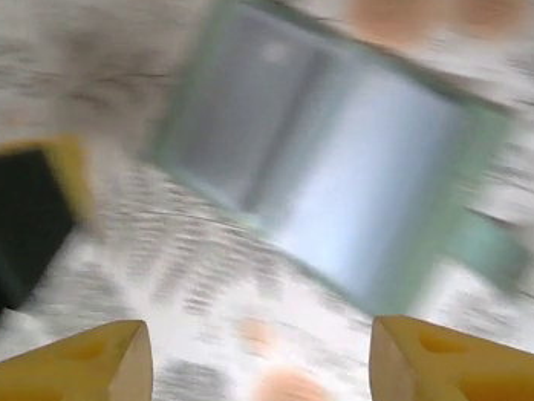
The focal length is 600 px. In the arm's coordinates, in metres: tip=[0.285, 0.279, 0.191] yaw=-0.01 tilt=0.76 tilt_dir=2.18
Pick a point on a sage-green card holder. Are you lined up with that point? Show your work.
Sage-green card holder: at (335, 147)
Spot straight below the gripper: (464, 258)
Offset right in the picture: about -0.053 m
Offset up in the picture: about 0.049 m
Picture right, in the arm's axes = (cos(yaw), sin(yaw)) = (cos(-0.01), sin(-0.01)) = (1.000, -0.010)
Picture up, in the arm's axes = (-sin(yaw), cos(yaw)) = (0.010, 1.000)
Move = offset right * picture right + offset up * picture up = -0.053 * (1.000, -0.010) + 0.049 * (0.010, 1.000) = (-0.053, 0.050) m
Target = tip + move = (0.285, 0.279) + (-0.053, 0.050) = (0.232, 0.329) m
Length of the move = sqrt((-0.053)^2 + 0.050^2) = 0.073 m
Lined up (within 0.02 m)? 0.073 >= 0.02, so no
